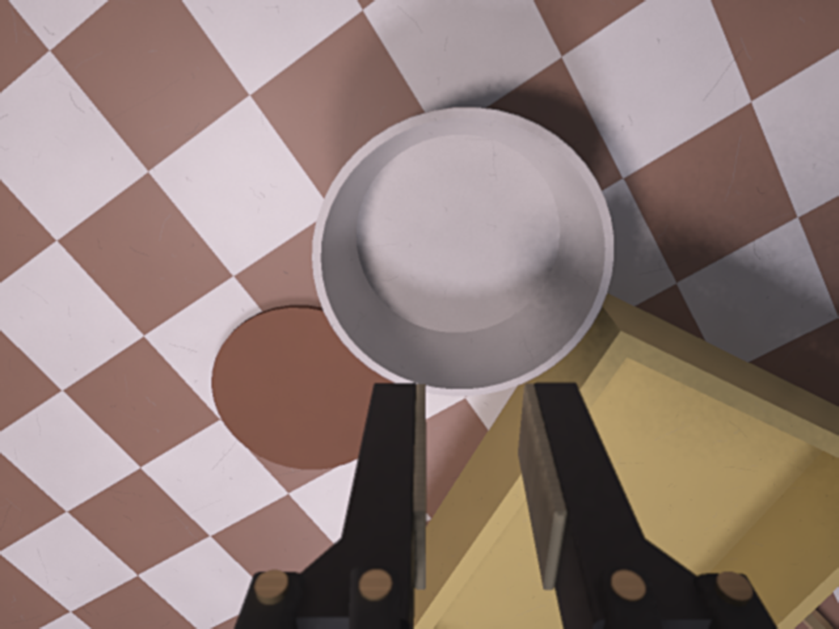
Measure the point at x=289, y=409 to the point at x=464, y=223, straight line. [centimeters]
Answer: 12
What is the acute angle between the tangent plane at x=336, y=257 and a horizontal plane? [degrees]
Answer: 75
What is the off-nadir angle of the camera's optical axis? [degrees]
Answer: 23
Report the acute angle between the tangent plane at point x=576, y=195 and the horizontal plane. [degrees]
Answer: 75
